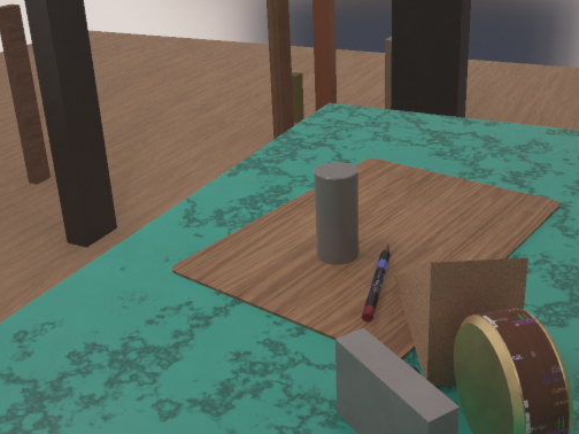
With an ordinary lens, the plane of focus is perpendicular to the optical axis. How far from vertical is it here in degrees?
26°
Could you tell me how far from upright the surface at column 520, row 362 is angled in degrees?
56°
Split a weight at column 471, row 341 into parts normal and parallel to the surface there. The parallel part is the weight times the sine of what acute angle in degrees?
90°
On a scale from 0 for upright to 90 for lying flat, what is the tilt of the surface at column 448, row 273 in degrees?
0°
